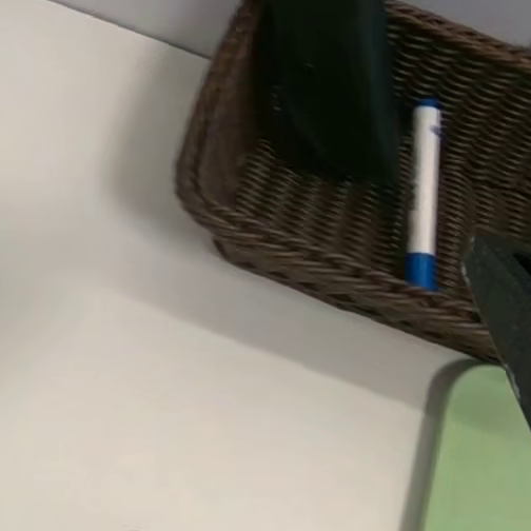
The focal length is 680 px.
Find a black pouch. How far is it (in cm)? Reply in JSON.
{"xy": [327, 40], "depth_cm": 39.4}
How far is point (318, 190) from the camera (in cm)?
48.6
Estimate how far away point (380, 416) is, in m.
0.418
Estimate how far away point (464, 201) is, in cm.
49.4
